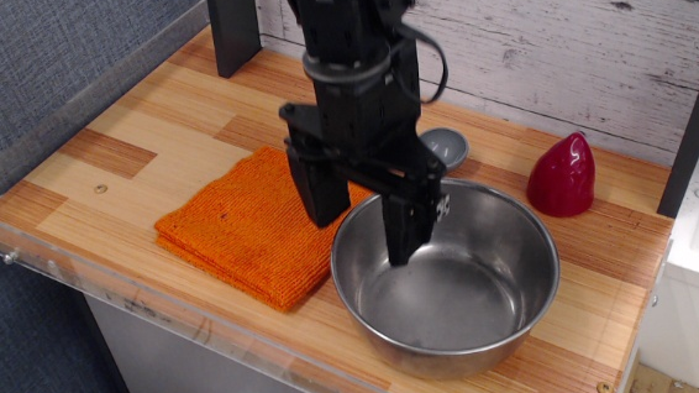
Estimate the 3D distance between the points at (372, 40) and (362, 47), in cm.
1.0
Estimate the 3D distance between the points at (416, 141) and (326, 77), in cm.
5.8
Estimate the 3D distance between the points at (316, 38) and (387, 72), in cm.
3.7
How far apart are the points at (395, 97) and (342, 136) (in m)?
0.031
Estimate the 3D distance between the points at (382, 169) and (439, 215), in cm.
3.9
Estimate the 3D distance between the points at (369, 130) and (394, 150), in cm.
1.5
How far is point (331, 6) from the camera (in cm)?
31.0
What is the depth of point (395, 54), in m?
0.344
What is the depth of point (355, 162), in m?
0.380
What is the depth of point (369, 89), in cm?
33.8
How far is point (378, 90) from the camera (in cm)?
34.3
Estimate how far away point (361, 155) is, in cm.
35.4
